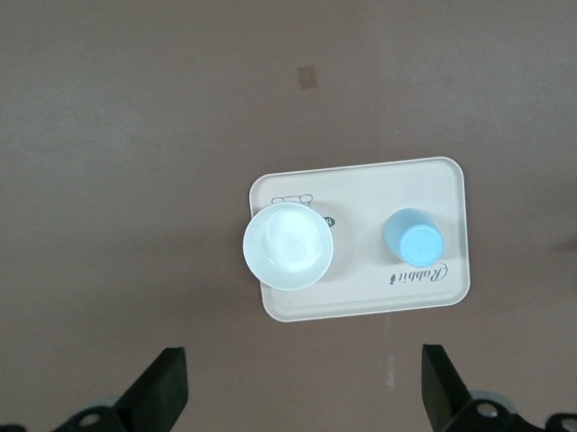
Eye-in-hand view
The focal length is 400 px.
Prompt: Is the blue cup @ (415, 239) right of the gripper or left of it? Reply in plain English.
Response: Right for the blue cup @ (415, 239).

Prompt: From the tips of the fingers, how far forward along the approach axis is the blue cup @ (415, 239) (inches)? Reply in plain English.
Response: I'd say 13.1 in.

